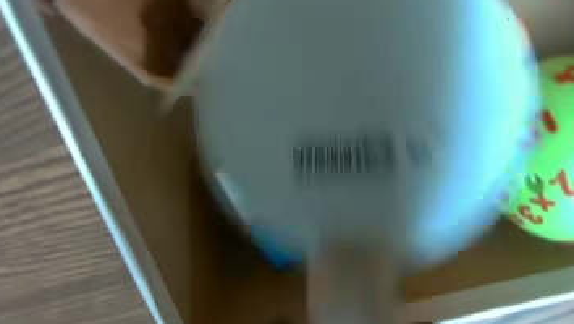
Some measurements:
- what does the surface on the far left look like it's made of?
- wood, or something wood-look
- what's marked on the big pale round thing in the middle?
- it has a barcode of dark vertical lines on it.
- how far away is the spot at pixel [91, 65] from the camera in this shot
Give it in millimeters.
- 167mm
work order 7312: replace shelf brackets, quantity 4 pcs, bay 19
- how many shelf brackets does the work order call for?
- it calls for 4 pcs.
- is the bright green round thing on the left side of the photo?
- no, it's over on the right side.
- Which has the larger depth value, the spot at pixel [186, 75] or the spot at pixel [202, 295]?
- the spot at pixel [202, 295]
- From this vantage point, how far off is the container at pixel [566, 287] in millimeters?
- 158mm
